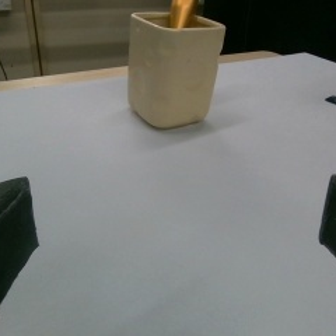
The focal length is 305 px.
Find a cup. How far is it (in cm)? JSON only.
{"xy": [172, 66], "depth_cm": 29.6}
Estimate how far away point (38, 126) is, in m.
0.333
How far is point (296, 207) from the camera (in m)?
0.254
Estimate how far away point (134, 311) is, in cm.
17.2
